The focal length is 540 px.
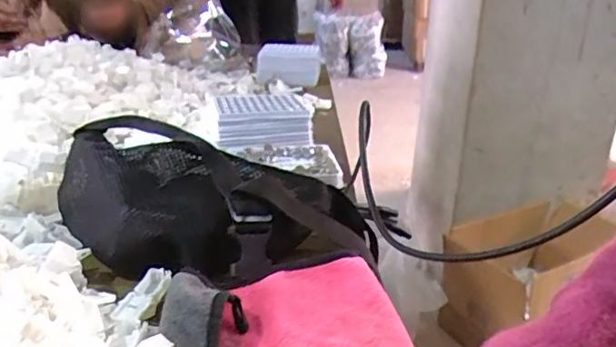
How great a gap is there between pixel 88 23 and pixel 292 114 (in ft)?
3.228

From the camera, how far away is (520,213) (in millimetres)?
1626

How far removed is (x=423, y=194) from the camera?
6.295 ft

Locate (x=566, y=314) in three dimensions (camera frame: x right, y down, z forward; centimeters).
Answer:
(12.7, 7.0, 26.7)

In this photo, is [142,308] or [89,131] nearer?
[142,308]

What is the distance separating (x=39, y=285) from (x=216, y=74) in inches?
34.24

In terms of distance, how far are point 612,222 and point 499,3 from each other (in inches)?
38.61

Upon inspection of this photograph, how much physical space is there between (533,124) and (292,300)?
1373 millimetres

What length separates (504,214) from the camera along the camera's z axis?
1609 millimetres

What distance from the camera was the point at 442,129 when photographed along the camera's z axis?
1.854 m

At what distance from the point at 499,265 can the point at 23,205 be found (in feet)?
4.605

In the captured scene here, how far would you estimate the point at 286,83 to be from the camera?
1147 millimetres

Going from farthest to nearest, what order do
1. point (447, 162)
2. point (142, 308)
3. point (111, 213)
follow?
1. point (447, 162)
2. point (111, 213)
3. point (142, 308)

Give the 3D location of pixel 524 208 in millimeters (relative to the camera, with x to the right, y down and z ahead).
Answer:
(652, 105, 1626)

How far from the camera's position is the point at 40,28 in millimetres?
1390

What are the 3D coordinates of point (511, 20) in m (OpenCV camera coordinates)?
(0.568, -0.429, 1.513)

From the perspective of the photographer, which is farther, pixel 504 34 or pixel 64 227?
pixel 504 34

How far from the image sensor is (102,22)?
152.3 cm

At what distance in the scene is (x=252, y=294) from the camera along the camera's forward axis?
43.4 centimetres

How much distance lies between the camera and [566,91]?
1.577 m

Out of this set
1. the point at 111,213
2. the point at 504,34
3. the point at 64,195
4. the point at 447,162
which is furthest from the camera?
the point at 447,162

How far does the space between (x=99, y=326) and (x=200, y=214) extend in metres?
0.135
